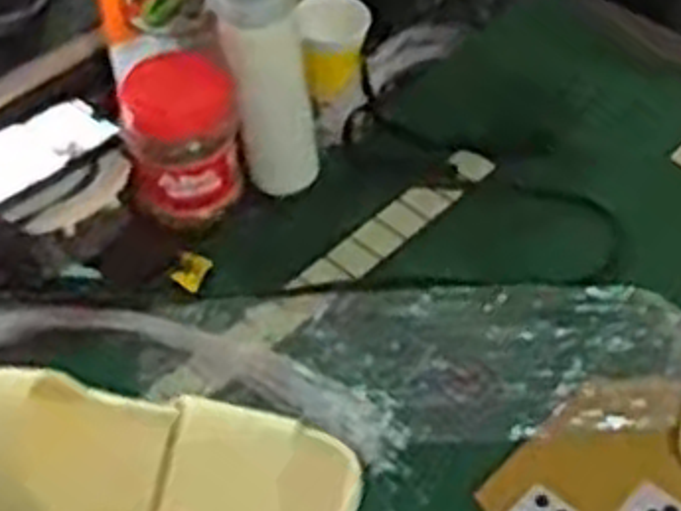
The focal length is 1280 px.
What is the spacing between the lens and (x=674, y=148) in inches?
43.83

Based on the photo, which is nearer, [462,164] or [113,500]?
[113,500]

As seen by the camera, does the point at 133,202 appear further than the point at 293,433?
Yes

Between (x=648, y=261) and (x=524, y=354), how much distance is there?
0.152m

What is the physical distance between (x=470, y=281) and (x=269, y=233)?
0.170 metres

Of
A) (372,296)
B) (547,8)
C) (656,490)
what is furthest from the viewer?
(547,8)

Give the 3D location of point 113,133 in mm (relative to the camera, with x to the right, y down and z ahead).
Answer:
(-184, -99, 1048)

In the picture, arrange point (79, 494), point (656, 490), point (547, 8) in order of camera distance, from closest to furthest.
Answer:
point (79, 494), point (656, 490), point (547, 8)

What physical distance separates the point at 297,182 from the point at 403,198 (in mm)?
91

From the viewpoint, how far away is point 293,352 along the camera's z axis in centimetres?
98.7

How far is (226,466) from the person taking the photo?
31.48 inches

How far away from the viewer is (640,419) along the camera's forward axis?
0.933 m

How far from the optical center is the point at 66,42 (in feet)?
3.504

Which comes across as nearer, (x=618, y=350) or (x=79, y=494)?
(x=79, y=494)

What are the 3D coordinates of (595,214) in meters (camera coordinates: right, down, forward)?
(0.216, -0.035, 1.077)

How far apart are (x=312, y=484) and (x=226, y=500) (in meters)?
0.054

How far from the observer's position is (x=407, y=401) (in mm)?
949

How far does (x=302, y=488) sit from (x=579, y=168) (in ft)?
1.426

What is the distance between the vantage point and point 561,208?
108.0cm

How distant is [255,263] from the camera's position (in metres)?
1.043

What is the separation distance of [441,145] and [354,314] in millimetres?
194

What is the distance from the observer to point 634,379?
951 mm

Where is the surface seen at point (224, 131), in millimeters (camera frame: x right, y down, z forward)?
(-92, -98, 1016)
